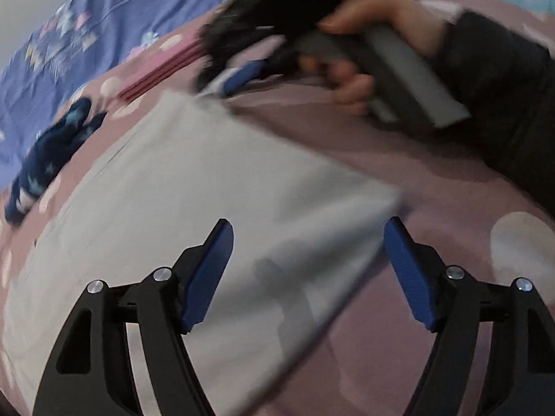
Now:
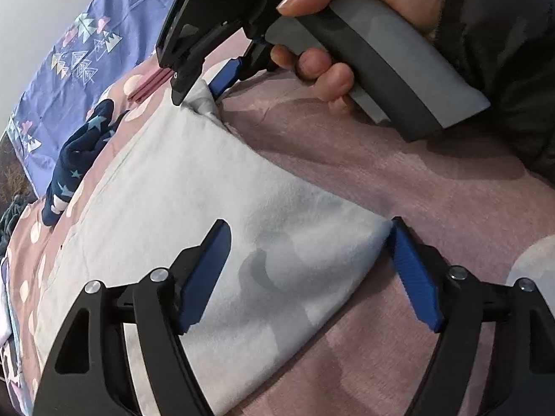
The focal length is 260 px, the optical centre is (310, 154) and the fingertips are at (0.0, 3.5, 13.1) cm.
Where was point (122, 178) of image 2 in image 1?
[114, 172]
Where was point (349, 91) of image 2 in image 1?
[368, 95]
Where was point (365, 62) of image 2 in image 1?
[383, 76]
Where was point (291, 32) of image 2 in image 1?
[322, 45]
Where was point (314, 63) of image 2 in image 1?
[341, 71]
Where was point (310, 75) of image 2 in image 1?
[334, 80]
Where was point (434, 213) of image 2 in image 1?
[427, 196]
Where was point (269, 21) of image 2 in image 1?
[299, 33]
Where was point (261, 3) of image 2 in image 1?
[298, 17]
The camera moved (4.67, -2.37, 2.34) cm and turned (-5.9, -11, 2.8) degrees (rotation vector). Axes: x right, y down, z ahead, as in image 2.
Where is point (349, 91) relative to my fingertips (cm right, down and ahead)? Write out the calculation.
In image 1: (368, 95)
Lens distortion: small
With the camera's turn undone = (368, 95) rotated by (5.9, 11, -2.8) degrees = (422, 57)
Disparity in x = 422 - 349 = 73 px
Pixels from centre = 422 - 310 = 112 px
Depth = (focal length * move right - pixels from centre * move ahead) / disparity = (260 * 4.67 - 112 * 2.34) / 73 = (1214.2 - 262.08) / 73 = 952.12 / 73 = 13.0 cm
Right of the camera ~ 2.0 cm
Down from the camera ~ -3.3 cm
From the fingertips = (right, down, depth) - fingertips = (2.0, -3.3, 13.0) - (0.0, 3.5, 13.1) = (2.0, -6.8, -0.1) cm
Between the fingers? no
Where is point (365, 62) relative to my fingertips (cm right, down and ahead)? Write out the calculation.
In image 1: (383, 76)
Lens distortion: small
With the camera's turn undone = (383, 76) rotated by (5.9, 11, -2.8) degrees = (440, 33)
Disparity in x = 440 - 365 = 75 px
Pixels from centre = 440 - 310 = 130 px
Depth = (focal length * move right - pixels from centre * move ahead) / disparity = (260 * 4.67 - 130 * 2.34) / 75 = (1214.2 - 304.2) / 75 = 910 / 75 = 12.1 cm
Right of the camera ~ 2.7 cm
Down from the camera ~ -4.6 cm
From the fingertips = (right, down, depth) - fingertips = (2.7, -4.6, 12.1) - (0.0, 3.5, 13.1) = (2.7, -8.1, -1.0) cm
Between the fingers? no
